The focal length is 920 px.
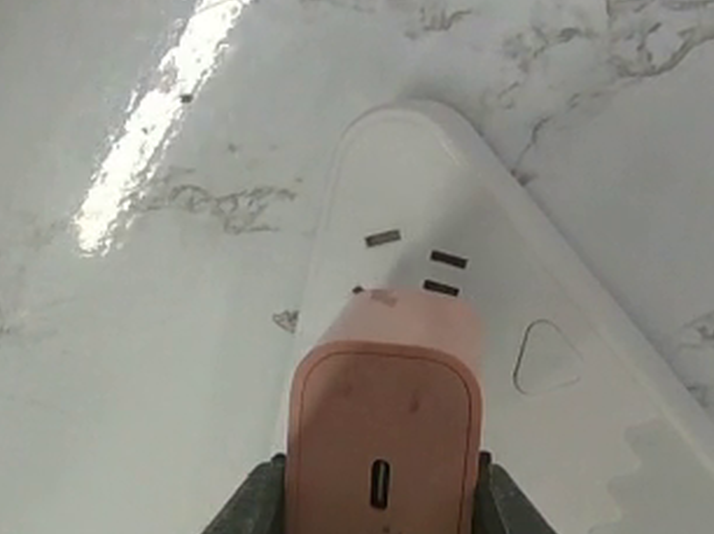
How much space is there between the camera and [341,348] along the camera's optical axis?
0.126 m

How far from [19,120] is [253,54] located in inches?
2.27

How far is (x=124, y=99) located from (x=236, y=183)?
0.104 ft

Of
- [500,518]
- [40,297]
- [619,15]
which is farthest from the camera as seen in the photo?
[40,297]

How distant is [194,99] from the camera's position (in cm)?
21.7

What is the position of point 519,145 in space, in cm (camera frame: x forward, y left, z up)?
(21.5, -3.8, 2.8)

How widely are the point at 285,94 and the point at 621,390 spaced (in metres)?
0.101

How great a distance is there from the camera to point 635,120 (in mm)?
212

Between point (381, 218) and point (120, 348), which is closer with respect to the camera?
point (381, 218)

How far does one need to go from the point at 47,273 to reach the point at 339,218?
0.272ft

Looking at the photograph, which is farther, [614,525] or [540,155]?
[540,155]

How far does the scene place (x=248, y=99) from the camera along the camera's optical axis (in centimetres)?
21.7

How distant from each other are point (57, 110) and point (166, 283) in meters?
0.047

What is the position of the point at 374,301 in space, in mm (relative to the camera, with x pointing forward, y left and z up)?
(150, -3, -6)

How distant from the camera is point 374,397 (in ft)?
0.413

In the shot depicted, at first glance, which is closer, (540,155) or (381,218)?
(381,218)

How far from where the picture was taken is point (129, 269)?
0.745 ft

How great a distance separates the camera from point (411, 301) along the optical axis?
0.151 metres

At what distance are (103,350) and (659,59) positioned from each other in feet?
0.494

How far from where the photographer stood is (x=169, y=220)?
0.224m

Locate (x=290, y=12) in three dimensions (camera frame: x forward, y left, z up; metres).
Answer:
(0.212, 0.015, 0.057)

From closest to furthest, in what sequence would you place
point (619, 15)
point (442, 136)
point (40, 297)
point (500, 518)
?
point (500, 518), point (442, 136), point (619, 15), point (40, 297)

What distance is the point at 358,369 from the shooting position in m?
0.126
